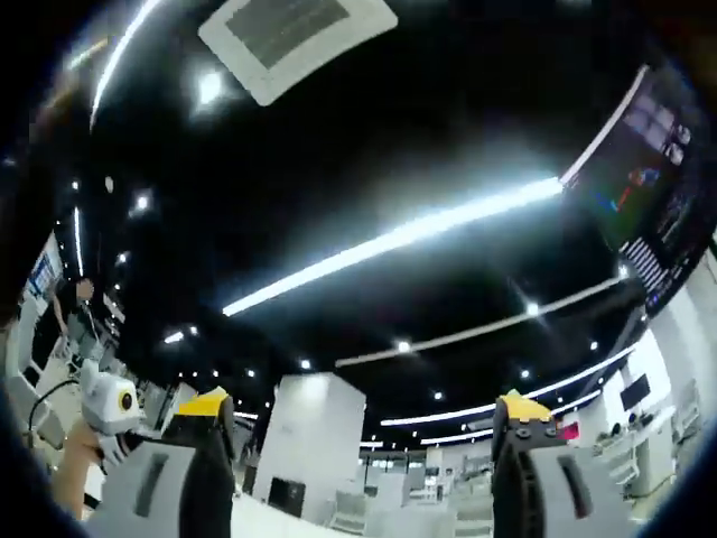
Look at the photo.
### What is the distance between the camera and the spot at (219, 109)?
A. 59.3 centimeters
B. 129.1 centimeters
B

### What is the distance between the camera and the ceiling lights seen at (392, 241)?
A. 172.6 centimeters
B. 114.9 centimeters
A

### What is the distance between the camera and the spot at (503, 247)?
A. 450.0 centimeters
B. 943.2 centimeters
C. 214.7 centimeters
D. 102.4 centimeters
C

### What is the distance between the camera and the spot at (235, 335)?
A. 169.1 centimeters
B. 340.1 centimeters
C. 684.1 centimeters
B

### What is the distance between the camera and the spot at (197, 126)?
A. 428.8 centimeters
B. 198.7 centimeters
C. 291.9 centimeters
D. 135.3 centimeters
D

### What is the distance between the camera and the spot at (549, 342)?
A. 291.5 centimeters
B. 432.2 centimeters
A

